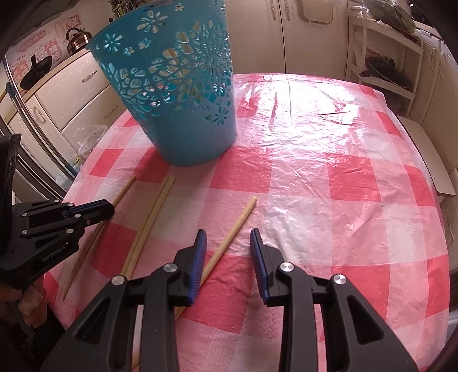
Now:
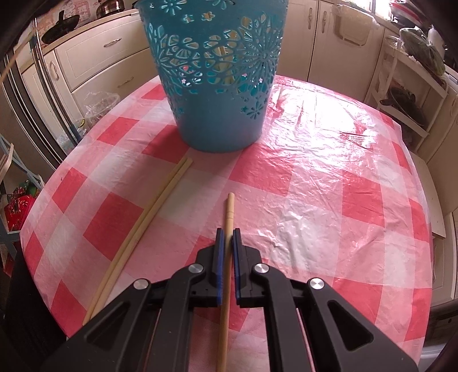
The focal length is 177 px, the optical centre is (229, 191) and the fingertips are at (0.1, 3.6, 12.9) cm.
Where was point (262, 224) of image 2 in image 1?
[247, 225]
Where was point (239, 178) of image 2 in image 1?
[219, 185]
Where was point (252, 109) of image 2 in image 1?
[216, 115]
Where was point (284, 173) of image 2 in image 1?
[263, 170]
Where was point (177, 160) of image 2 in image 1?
[161, 179]
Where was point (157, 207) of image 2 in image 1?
[149, 227]
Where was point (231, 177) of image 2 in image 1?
[212, 185]
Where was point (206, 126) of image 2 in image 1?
[177, 142]
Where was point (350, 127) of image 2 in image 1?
[328, 107]
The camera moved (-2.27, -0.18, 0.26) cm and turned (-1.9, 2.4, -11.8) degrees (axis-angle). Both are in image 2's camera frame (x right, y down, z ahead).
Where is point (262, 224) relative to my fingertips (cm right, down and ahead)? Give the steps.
Same point in image 1: (247, 225)
Lens distortion: small
With the camera's turn undone = (247, 225) rotated by (1.9, -2.4, 11.8) degrees = (233, 221)
Shift in x = 233 − 262 = -29 px
Pixels from centre = 233 − 229 = 4 px
Depth = (focal length × move right − pixels from centre × move ahead) / shift = (177 × (-2.27) − 4 × 0.26) / (-29) = (-401.79 − 1.04) / (-29) = -402.83 / (-29) = 13.9 cm
Right of the camera = (x − centre x) × depth / focal length = (262 − 229) × 13.9 / 177 = 2.6 cm
Down from the camera = (y − centre y) × depth / focal length = (224 − 191) × 13.9 / 177 = 2.6 cm
From the fingertips = (right, down, depth) − fingertips = (2.6, 2.6, 13.9) − (0.1, 3.6, 12.9) = (2.5, -1.0, 1.0) cm
Between the fingers? maybe
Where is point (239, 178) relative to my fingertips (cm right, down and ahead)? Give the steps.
Same point in image 1: (219, 185)
Lens distortion: small
With the camera's turn undone = (219, 185) rotated by (1.9, -2.4, 11.8) degrees = (214, 176)
Shift in x = 214 − 239 = -25 px
Pixels from centre = 214 − 229 = -15 px
Depth = (focal length × move right − pixels from centre × move ahead) / shift = (177 × (-2.27) − (-15) × 0.26) / (-25) = (-401.79 − (-3.9)) / (-25) = -397.89 / (-25) = 15.9 cm
Right of the camera = (x − centre x) × depth / focal length = (239 − 229) × 15.9 / 177 = 0.9 cm
Down from the camera = (y − centre y) × depth / focal length = (178 − 191) × 15.9 / 177 = -1.2 cm
From the fingertips = (right, down, depth) − fingertips = (0.9, -1.2, 15.9) − (0.1, 3.6, 12.9) = (0.8, -4.8, 3.0) cm
Between the fingers? no
